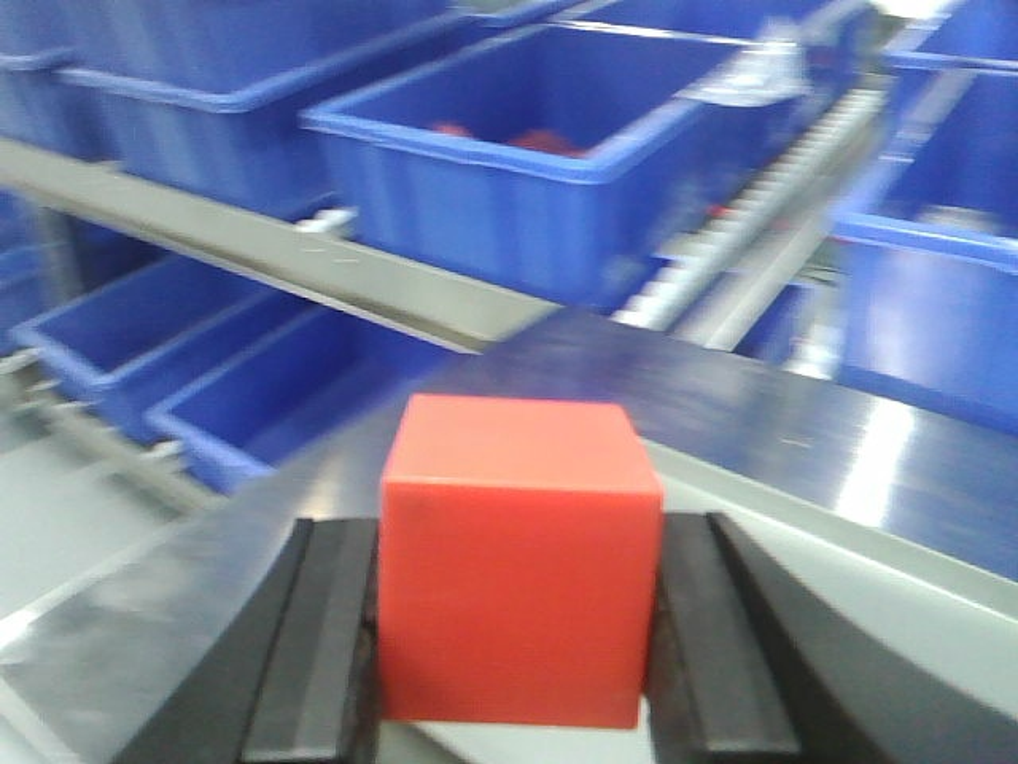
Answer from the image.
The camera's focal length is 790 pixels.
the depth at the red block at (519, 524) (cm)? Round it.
~10 cm

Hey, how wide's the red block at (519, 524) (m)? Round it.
~0.04 m

